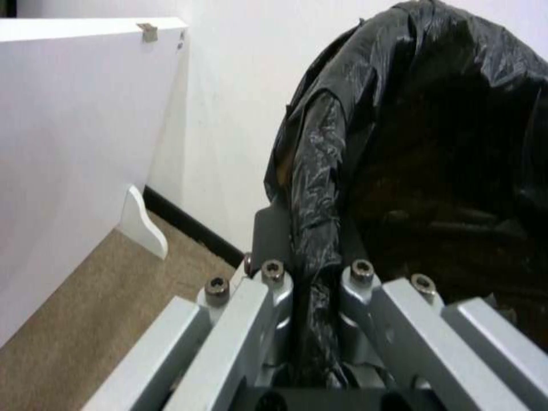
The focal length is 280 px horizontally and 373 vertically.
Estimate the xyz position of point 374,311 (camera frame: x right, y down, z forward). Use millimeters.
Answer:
(32, 25, 89)

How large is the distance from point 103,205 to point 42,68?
13.00 inches

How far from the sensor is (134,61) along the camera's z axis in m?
0.477

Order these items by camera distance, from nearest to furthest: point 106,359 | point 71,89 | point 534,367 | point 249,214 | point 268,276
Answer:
point 534,367 → point 268,276 → point 71,89 → point 106,359 → point 249,214

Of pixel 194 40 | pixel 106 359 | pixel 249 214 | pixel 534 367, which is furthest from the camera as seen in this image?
pixel 249 214

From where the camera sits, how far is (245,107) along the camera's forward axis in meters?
0.660

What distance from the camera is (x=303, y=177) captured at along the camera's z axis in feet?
0.366

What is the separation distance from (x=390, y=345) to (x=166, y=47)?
0.603 m

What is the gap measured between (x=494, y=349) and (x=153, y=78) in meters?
0.625

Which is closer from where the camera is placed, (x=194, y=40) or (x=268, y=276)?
(x=268, y=276)

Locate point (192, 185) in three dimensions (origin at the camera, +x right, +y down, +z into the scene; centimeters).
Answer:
(-23.2, -4.3, 78.7)

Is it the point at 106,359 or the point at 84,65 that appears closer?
the point at 84,65

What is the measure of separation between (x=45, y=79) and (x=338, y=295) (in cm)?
39.6

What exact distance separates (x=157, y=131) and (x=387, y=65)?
67.7cm

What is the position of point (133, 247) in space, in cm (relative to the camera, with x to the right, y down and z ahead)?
(-36.1, 8.1, 71.3)

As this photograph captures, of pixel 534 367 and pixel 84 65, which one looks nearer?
pixel 534 367

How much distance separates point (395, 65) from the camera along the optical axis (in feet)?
0.451

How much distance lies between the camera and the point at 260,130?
686 millimetres

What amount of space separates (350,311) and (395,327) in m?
0.018

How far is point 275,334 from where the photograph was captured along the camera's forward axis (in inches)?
3.67

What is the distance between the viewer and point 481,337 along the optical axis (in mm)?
73

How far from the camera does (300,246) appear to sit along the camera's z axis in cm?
10.2

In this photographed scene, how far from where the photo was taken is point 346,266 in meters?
0.101
